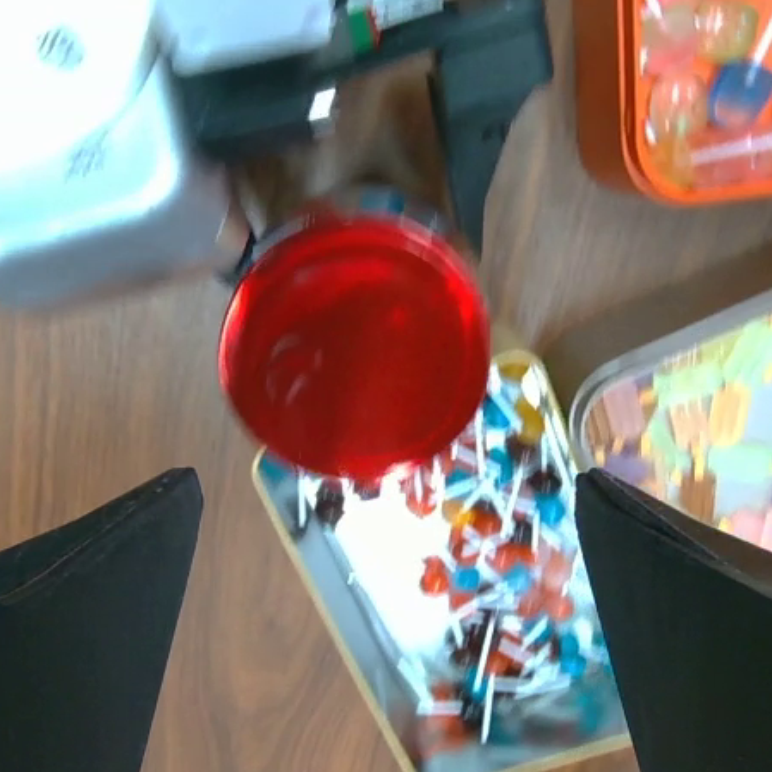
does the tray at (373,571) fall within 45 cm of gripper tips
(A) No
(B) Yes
B
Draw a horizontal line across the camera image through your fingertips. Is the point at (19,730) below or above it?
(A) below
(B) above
A
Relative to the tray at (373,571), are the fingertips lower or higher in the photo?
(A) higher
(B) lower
A
